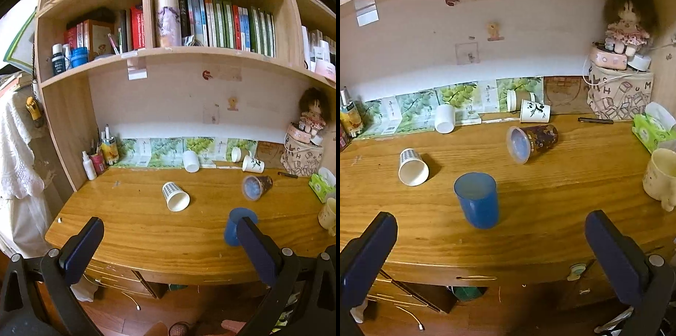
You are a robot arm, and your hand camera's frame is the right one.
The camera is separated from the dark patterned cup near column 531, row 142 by 50 centimeters.
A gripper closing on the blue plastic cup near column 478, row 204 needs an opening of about 6 centimeters.
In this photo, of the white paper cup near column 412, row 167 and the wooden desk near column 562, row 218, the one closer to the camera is the wooden desk.
